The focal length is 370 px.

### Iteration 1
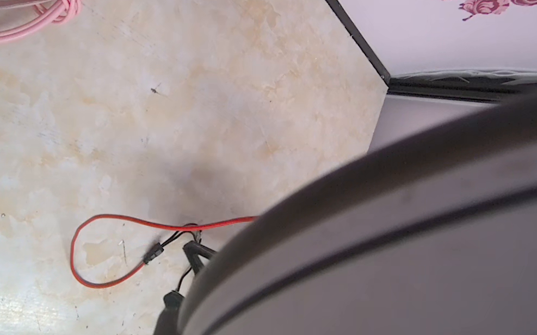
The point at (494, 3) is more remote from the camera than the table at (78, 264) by 26 centimeters.
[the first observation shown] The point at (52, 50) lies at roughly 32 centimeters from the camera.

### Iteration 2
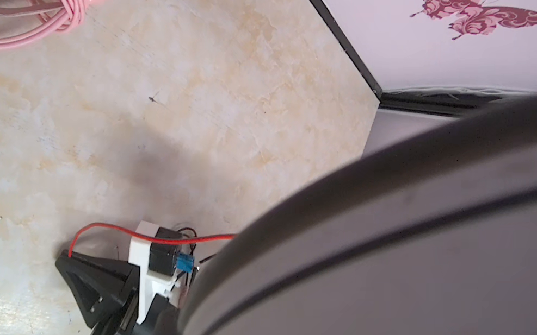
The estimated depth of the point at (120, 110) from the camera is 40 centimeters.
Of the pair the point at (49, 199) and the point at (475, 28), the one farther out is the point at (475, 28).
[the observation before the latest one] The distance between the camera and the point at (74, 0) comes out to 27 centimeters.
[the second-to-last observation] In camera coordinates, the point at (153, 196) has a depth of 46 centimeters.
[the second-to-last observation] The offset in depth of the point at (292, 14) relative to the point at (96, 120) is 22 centimeters.
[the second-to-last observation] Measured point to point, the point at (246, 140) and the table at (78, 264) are 29 centimeters apart.
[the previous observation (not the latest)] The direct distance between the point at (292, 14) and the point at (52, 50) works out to 39 centimeters.
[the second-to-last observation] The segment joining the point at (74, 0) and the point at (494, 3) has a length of 65 centimeters.
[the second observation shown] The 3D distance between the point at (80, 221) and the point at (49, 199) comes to 5 centimeters.
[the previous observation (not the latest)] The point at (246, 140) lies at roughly 57 centimeters from the camera.
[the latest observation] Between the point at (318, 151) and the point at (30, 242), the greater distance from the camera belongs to the point at (318, 151).
